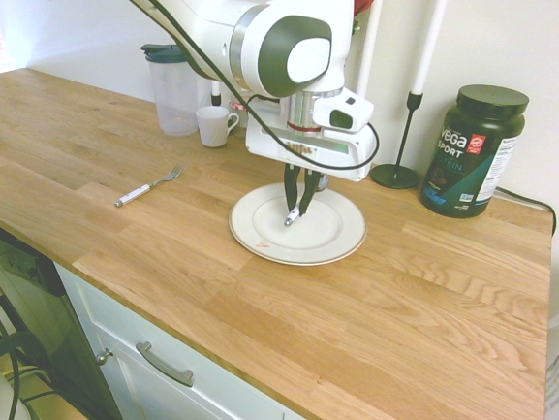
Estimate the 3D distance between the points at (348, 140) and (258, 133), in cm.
14.8
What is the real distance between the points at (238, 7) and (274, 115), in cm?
16.5
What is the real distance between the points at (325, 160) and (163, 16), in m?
0.282
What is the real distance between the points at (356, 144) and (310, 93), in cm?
9.0
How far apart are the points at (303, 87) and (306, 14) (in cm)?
7.4
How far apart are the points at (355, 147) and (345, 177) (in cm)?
5.1
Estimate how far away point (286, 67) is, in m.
0.405
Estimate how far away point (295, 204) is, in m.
0.647
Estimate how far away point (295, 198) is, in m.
0.638
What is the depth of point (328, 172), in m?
0.569
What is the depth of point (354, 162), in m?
0.538
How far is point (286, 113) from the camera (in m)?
0.528
